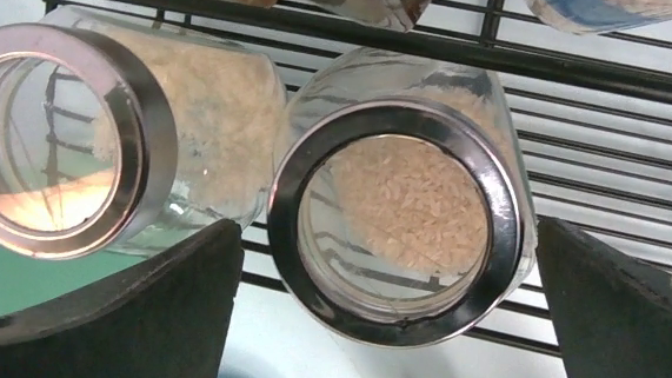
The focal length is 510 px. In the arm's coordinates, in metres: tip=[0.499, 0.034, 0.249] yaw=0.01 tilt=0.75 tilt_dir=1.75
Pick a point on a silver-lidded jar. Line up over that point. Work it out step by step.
Silver-lidded jar: at (106, 115)
Spot straight below the gripper: (440, 147)
Error right in the image: about -0.076 m
Error up in the image: about 0.034 m
Image right, in the arm's axes = (cos(yaw), sin(yaw)) = (cos(0.01), sin(0.01)) = (1.000, 0.010)
Image up, in the arm's axes = (-sin(yaw), cos(yaw)) = (-0.010, 1.000)
Move = error right * image right + error up * image up = -0.076 * (1.000, 0.010) + 0.034 * (-0.010, 1.000) = (-0.076, 0.033) m
Target = tip + move = (0.499, 0.034) + (-0.076, 0.033) = (0.423, 0.067) m
Length of the move = sqrt((-0.076)^2 + 0.033^2) = 0.083 m
Lined up before the move (within 0.02 m)? 0.083 >= 0.02, so no
